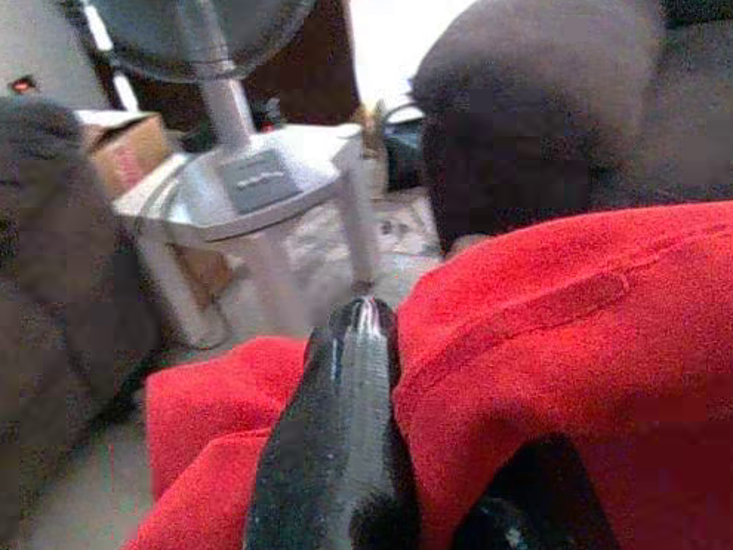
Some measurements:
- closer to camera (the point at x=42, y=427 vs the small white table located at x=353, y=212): The point at x=42, y=427
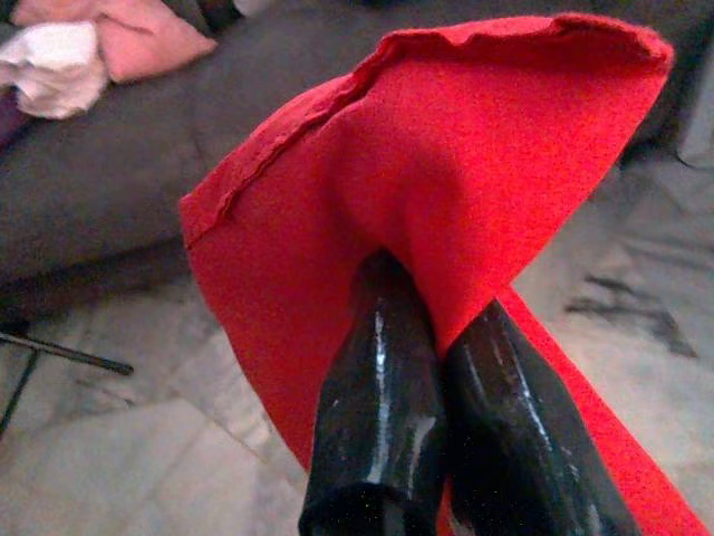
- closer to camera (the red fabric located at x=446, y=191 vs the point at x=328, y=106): The red fabric located at x=446, y=191
